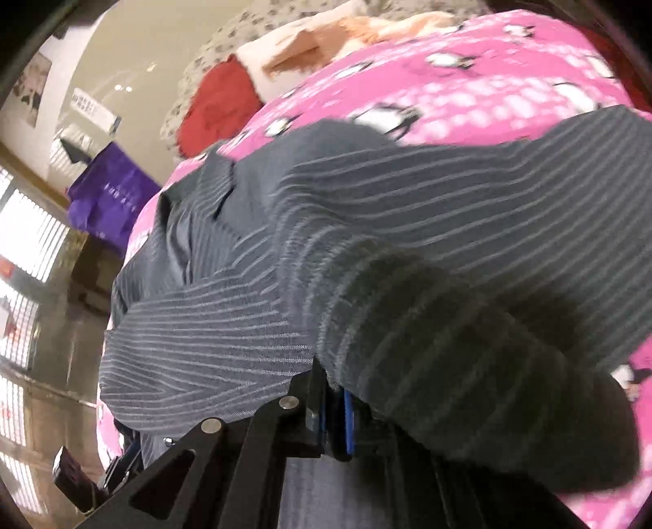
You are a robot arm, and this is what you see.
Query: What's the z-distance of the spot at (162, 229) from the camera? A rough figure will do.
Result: 24 centimeters.
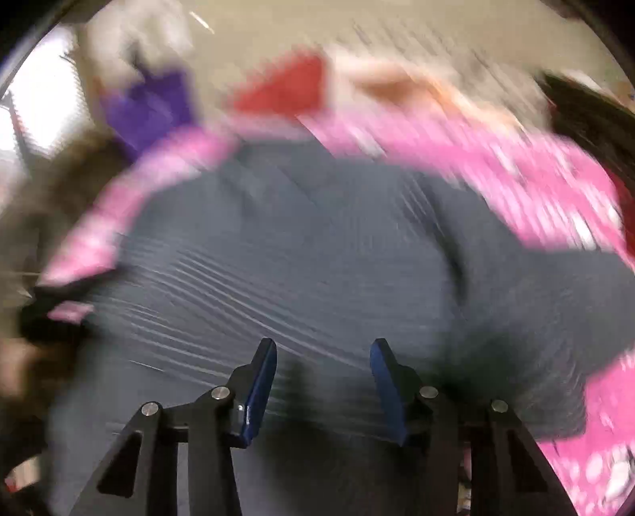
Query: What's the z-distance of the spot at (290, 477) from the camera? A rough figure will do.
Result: 9 centimeters.
